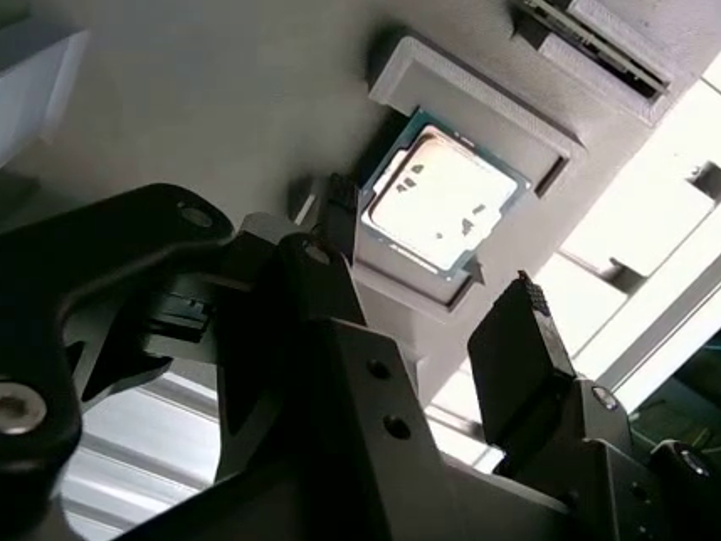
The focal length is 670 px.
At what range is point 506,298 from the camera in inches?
6.11

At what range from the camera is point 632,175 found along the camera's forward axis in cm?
20.0

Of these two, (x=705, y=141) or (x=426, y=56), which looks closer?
(x=426, y=56)

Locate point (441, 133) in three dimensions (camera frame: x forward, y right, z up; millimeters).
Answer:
(173, 21, 35)

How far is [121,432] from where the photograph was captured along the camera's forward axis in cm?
25.1

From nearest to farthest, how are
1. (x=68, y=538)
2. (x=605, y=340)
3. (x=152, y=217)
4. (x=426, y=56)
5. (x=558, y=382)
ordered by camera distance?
(x=68, y=538)
(x=152, y=217)
(x=558, y=382)
(x=426, y=56)
(x=605, y=340)

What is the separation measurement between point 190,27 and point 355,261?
74 millimetres

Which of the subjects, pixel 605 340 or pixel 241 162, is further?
pixel 605 340

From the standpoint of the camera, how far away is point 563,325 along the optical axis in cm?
22.5

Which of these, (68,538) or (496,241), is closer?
(68,538)

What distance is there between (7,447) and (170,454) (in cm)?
20.6

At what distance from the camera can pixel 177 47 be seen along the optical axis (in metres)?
0.17

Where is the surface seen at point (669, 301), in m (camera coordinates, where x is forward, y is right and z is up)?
(0.220, 0.105, -0.011)

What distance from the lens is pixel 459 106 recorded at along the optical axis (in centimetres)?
17.2

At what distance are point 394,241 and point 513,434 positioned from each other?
7.2 centimetres

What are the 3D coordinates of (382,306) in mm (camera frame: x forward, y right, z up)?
(213, 7, -12)

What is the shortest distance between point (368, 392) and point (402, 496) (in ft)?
0.05

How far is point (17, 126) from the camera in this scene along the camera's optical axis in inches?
6.42

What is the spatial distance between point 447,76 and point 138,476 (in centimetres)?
19.6

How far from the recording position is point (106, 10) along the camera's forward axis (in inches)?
6.74

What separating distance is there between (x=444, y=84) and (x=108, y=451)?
189 mm

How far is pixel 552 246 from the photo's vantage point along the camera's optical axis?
0.20 m

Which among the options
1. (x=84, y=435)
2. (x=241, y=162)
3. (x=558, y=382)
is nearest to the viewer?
(x=558, y=382)
